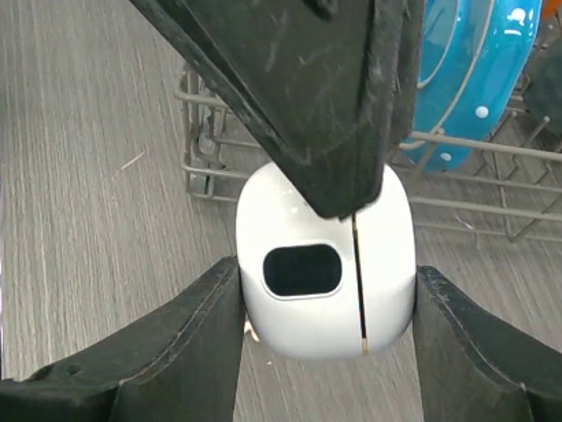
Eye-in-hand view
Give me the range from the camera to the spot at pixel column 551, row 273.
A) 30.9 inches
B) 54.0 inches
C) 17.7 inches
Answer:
C
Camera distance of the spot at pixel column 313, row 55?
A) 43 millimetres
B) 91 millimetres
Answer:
B
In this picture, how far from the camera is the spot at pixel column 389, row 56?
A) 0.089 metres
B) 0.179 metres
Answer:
A
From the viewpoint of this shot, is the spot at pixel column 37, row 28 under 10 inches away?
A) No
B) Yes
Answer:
A
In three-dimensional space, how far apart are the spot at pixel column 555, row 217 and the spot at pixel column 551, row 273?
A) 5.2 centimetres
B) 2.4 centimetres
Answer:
A
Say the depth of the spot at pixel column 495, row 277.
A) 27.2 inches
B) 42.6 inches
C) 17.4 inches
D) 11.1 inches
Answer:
C
